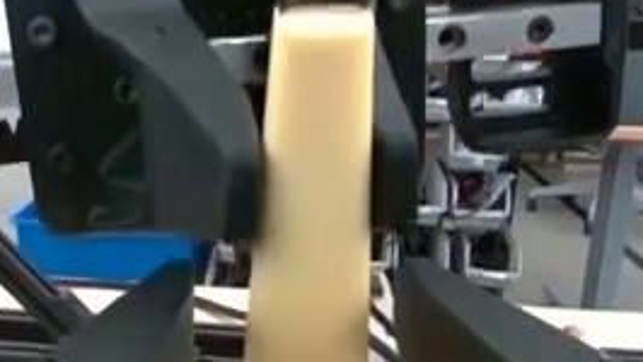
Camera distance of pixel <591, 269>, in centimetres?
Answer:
around 273.3cm
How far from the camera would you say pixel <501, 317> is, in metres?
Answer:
around 0.088m
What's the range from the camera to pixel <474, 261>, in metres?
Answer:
around 2.375m
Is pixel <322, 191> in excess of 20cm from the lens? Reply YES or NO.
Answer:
NO
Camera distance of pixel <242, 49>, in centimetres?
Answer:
around 16.5cm
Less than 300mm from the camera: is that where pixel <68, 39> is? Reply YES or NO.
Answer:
YES
